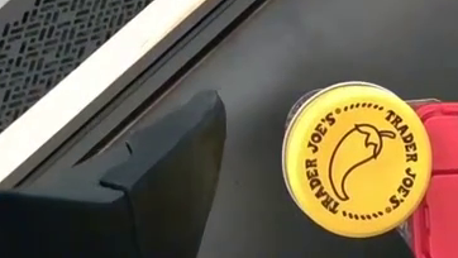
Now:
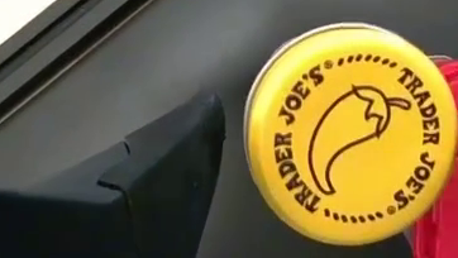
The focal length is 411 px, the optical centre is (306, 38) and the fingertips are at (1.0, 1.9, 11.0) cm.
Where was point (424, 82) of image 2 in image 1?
[403, 119]
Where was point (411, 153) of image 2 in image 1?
[399, 168]
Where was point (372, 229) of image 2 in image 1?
[376, 224]
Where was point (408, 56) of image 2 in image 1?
[391, 102]
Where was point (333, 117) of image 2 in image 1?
[343, 146]
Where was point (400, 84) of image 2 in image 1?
[387, 121]
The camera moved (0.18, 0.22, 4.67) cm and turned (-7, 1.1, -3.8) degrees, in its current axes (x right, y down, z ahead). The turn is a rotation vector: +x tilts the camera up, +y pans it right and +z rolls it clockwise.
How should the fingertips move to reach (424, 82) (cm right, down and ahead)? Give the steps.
Match in image 1: (403, 119)
Lens distortion: small
Corrected for the turn = (403, 119) rotated by (7, -1.1, 3.8) degrees = (389, 73)
Disparity in x = 389 - 424 = -35 px
Pixels from centre = 389 - 306 = 83 px
Depth = (focal length · move right - pixels from centre · move ahead) / disparity = (411 · 0.18 - 83 · 4.67) / (-35) = (73.98 - 387.61) / (-35) = -313.63 / (-35) = 9.0 cm
Right of the camera = (x - centre x) · depth / focal length = (424 - 306) · 9.0 / 411 = 2.6 cm
Down from the camera = (y - centre y) · depth / focal length = (82 - 38) · 9.0 / 411 = 1.0 cm
From the fingertips = (right, down, depth) - fingertips = (2.6, 1.0, 9.0) - (1.0, 1.9, 11.0) = (1.6, -0.9, -2.0) cm
Between the fingers? maybe
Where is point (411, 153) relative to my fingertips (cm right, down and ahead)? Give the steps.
Match in image 1: (399, 168)
Lens distortion: small
Corrected for the turn = (399, 168) rotated by (7, -1.1, 3.8) degrees = (381, 120)
Disparity in y = 120 - 153 = -33 px
Pixels from centre = 120 - 38 = 82 px
Depth = (focal length · move down - pixels from centre · move ahead) / disparity = (411 · 0.22 - 82 · 4.67) / (-33) = (90.42 - 382.94) / (-33) = -292.52 / (-33) = 8.9 cm
Right of the camera = (x - centre x) · depth / focal length = (411 - 306) · 8.9 / 411 = 2.3 cm
Down from the camera = (y - centre y) · depth / focal length = (153 - 38) · 8.9 / 411 = 2.5 cm
From the fingertips = (right, down, depth) - fingertips = (2.3, 2.5, 8.9) - (1.0, 1.9, 11.0) = (1.3, 0.6, -2.1) cm
Between the fingers? yes
